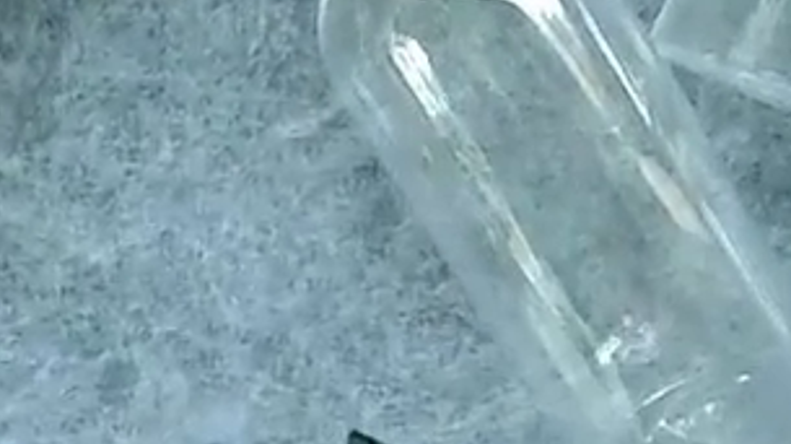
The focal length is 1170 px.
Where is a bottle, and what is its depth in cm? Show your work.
Position in the image: (525, 118)
Endpoints: (430, 234), (674, 81)
Size in the image = √((674 - 430)² + (234 - 81)²) = 288 px
Actual size ≈ 4.6 cm
Depth = focal length × actual size / size in the image = 1170 × 4.6 / 288 = 18.7 cm
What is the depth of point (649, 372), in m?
0.206
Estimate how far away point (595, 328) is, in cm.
20.3
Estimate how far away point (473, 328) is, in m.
0.204
